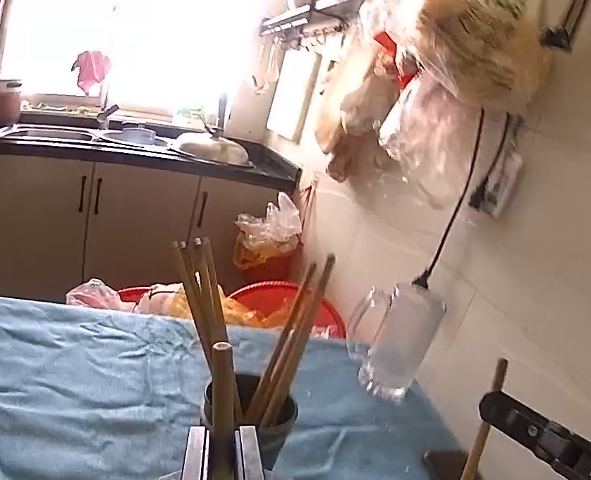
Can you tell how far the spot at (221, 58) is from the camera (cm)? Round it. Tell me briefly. The spot at (221, 58) sits 194 centimetres from the camera.
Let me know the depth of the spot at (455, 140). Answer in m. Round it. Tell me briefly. In camera coordinates, the spot at (455, 140) has a depth of 0.78 metres.
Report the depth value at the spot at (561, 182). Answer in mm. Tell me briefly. Relative to the camera, the spot at (561, 182) sits at a depth of 594 millimetres.
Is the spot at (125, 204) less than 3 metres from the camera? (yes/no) Yes.
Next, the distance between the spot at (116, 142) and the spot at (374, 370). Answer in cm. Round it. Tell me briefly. The estimated distance from the spot at (374, 370) to the spot at (116, 142) is 125 centimetres.
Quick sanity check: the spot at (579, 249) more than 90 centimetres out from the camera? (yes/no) No.
